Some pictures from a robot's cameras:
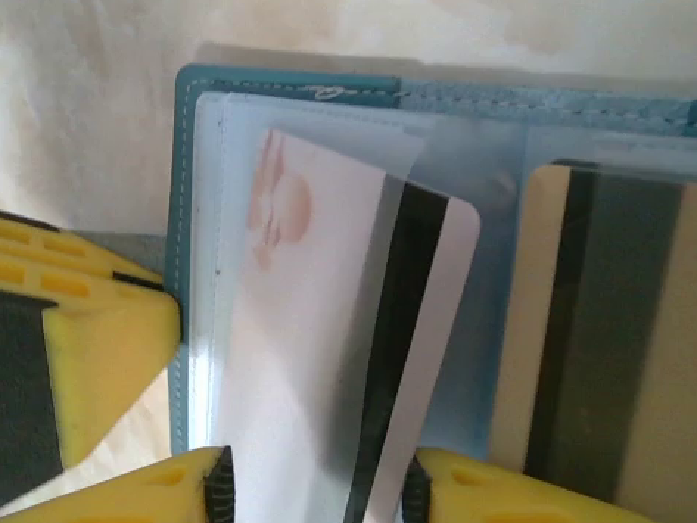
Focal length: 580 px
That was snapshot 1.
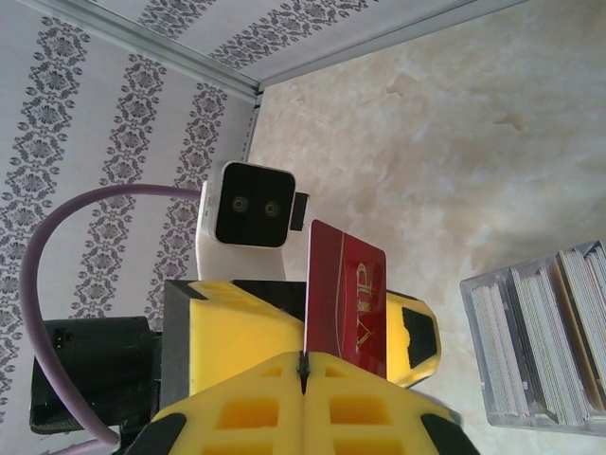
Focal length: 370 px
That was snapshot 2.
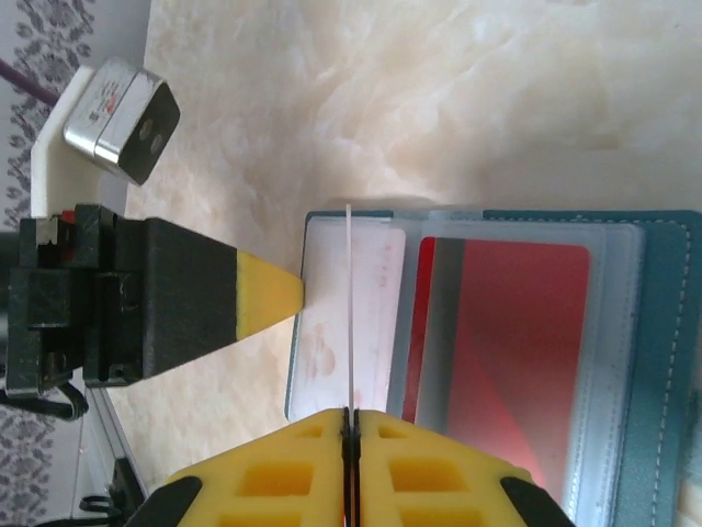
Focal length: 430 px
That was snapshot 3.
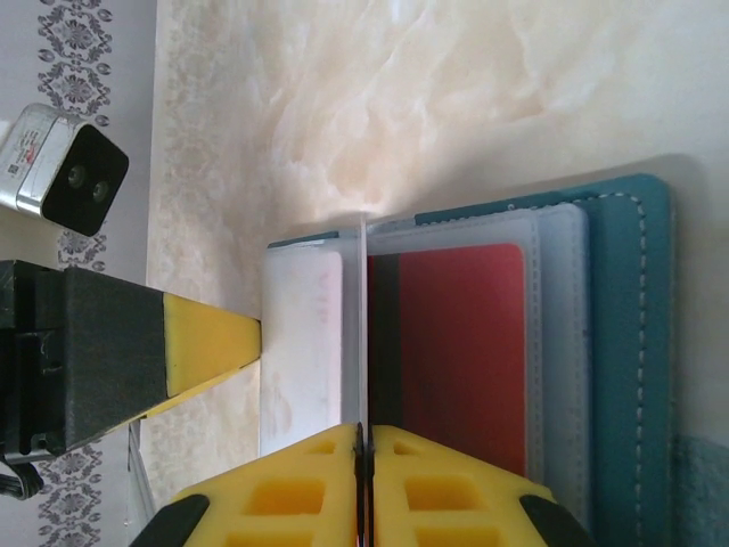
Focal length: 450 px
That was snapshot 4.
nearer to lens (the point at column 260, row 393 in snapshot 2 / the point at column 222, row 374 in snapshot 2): point at column 260, row 393 in snapshot 2
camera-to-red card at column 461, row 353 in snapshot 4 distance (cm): 10.1
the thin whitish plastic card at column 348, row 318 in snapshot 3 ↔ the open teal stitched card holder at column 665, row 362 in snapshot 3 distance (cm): 10.9
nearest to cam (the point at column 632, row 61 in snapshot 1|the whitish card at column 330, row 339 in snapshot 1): point at column 632, row 61 in snapshot 1
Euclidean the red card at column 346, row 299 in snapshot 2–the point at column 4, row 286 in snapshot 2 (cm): 73.4
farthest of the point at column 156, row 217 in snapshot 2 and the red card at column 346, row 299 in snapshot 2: point at column 156, row 217 in snapshot 2
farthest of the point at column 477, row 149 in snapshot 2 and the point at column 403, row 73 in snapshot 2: point at column 403, row 73 in snapshot 2
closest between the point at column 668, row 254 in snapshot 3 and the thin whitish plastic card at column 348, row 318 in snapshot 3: point at column 668, row 254 in snapshot 3
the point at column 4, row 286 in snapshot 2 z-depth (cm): 62.5
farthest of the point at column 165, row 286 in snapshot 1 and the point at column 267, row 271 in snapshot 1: point at column 165, row 286 in snapshot 1
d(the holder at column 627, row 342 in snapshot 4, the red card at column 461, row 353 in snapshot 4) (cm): 3.5
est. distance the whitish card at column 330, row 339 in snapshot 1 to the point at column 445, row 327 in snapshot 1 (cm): 2.4
